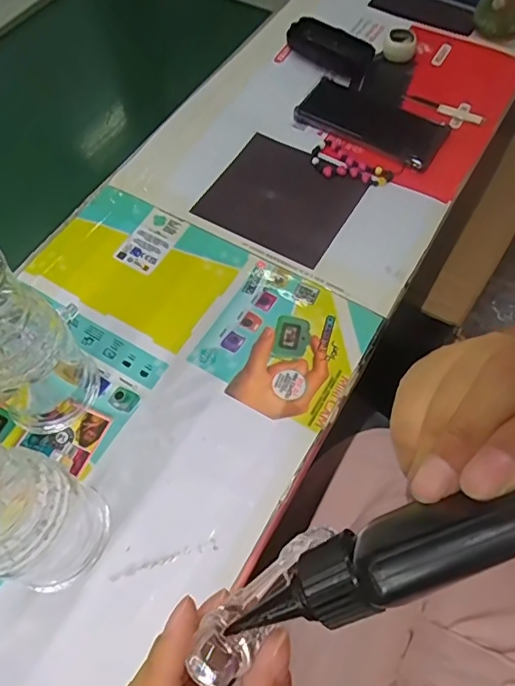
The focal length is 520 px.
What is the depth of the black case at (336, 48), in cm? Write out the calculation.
Edge pixels: (288, 28), (368, 67)
True size parallel to the image plane: about 11.0 cm
Apparent size = sqrt((368 - 288)^2 + (67 - 28)^2) = 89 px
Depth = focal length * true size / apparent size = 520 * 11.0 / 89 = 64.3 cm
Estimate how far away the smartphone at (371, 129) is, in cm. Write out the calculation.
Edge pixels: (305, 97), (438, 150)
True size parallel to the image plane: about 16.4 cm
Apparent size = sqrt((438 - 305)^2 + (150 - 97)^2) = 143 px
Depth = focal length * true size / apparent size = 520 * 16.4 / 143 = 59.6 cm
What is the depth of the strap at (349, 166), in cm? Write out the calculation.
Edge pixels: (314, 148), (382, 186)
True size parallel to the image plane: about 8.5 cm
Apparent size = sqrt((382 - 314)^2 + (186 - 148)^2) = 78 px
Depth = focal length * true size / apparent size = 520 * 8.5 / 78 = 56.7 cm
